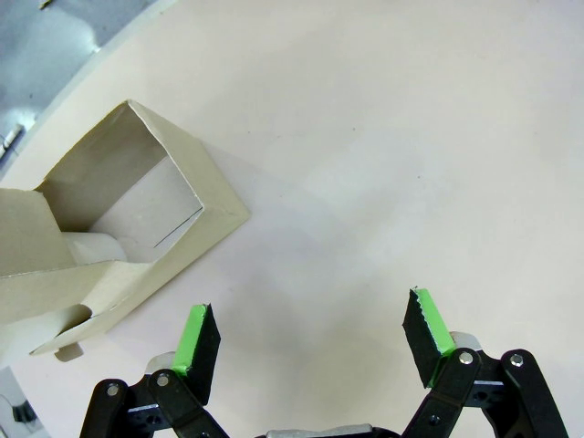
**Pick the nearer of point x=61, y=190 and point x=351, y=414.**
point x=61, y=190

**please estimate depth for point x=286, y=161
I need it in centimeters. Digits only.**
24.7

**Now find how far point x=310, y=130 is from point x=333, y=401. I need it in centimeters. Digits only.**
21.1

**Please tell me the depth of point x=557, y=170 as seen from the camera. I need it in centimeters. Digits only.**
21.1

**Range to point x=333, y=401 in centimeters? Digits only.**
23.1

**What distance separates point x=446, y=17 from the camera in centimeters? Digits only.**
23.2

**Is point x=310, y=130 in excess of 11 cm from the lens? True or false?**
true

